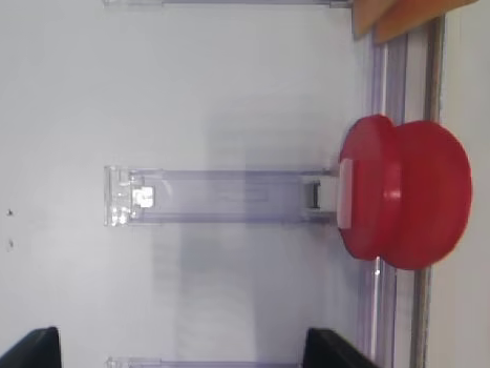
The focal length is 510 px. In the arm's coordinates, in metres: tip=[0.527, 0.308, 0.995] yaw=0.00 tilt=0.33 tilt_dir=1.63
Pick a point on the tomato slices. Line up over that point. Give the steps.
Tomato slices: pixel (404, 192)
Going straight down, the gripper lands at: (185, 257)
Gap right in the picture ≈ 0.111 m
Gap up in the picture ≈ 0.039 m
Picture right, in the arm's axes = (cos(yaw), sin(yaw)) = (cos(0.00), sin(0.00)) = (1.000, 0.000)
Picture up, in the arm's axes = (-sin(yaw), cos(yaw)) = (0.000, 1.000)
Move = gap right * picture right + gap up * picture up = 0.111 * (1.000, 0.000) + 0.039 * (0.000, 1.000) = (0.111, 0.039) m
New position = tip + move = (0.527, 0.308) + (0.111, 0.039) = (0.638, 0.347) m
Length of the move = sqrt(0.111^2 + 0.039^2) = 0.118 m
Lined up already (within 0.02 m)? 0.118 >= 0.02, so no
